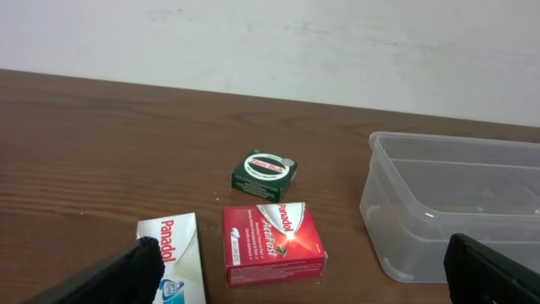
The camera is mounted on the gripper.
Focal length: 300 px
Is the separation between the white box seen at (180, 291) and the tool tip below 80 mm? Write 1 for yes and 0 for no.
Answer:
0
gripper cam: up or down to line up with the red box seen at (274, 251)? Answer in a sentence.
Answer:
The gripper, to aim squarely at the red box seen at (274, 251), must move in the image down.
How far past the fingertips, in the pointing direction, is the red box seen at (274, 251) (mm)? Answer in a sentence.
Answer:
For the fingertips to be even with the red box seen at (274, 251), the arm must advance 123 mm.
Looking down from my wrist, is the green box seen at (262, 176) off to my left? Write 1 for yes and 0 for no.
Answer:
1
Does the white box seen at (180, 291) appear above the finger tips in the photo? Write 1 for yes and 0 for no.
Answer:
0.
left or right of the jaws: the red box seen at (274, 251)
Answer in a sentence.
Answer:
With the gripper as reference, the red box seen at (274, 251) sits to the left.
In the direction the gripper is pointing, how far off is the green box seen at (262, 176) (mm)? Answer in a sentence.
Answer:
Measured along the approach axis, the fingertips are short of the green box seen at (262, 176) by 233 mm.
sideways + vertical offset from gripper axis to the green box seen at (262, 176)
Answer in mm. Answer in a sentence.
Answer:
Move the gripper 41 mm to the left and 118 mm down.
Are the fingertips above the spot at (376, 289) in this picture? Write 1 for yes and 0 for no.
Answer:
1.
